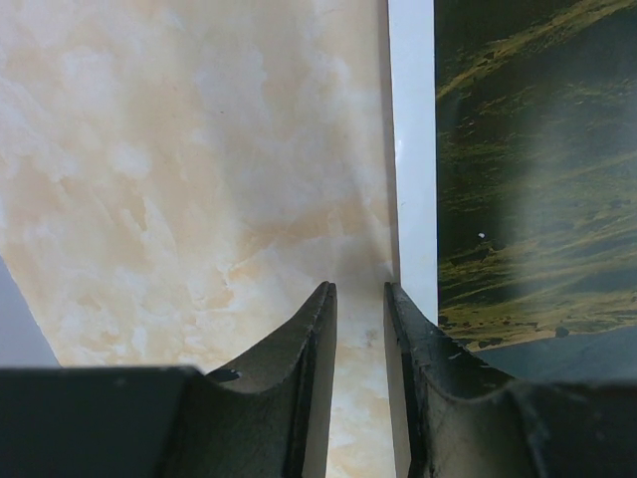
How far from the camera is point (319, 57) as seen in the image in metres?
0.13

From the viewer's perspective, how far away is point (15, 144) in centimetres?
18.4

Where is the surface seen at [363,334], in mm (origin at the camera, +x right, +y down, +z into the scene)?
(17, 35, 160)

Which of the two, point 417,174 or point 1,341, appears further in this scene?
point 1,341

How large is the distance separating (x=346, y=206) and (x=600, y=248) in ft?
0.26

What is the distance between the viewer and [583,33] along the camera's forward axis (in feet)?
0.35

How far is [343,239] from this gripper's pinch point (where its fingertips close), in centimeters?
2.0

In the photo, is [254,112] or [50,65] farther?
[50,65]

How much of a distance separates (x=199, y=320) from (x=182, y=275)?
0.02 metres

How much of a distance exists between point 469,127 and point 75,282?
0.18 meters

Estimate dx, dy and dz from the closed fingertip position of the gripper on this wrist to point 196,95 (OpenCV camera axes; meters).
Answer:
(-0.056, -0.068, 0.002)

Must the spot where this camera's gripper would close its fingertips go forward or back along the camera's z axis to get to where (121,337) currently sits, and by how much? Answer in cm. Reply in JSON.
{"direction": "forward", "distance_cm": 5.3}

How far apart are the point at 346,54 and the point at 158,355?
150 mm

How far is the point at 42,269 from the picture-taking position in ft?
0.67

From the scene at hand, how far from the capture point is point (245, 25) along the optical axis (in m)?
0.14

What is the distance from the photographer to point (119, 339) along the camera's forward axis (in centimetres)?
20.2

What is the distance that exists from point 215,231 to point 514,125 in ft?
0.36

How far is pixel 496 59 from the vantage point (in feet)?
0.38

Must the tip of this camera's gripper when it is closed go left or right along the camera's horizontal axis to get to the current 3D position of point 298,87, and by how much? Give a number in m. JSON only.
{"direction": "left", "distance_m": 0.021}

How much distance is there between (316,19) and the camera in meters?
0.13

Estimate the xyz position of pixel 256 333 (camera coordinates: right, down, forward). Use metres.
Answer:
(-0.024, 0.038, 0.176)

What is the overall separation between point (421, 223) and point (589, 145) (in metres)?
0.05

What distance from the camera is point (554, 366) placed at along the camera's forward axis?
0.14 metres

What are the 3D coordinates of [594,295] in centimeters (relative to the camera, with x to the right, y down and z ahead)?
(8.7, 1.8, 12.7)

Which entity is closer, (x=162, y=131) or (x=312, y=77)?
(x=312, y=77)

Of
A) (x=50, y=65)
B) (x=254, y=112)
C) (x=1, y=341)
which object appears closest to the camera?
(x=254, y=112)

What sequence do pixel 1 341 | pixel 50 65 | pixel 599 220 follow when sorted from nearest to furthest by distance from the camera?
pixel 599 220, pixel 50 65, pixel 1 341
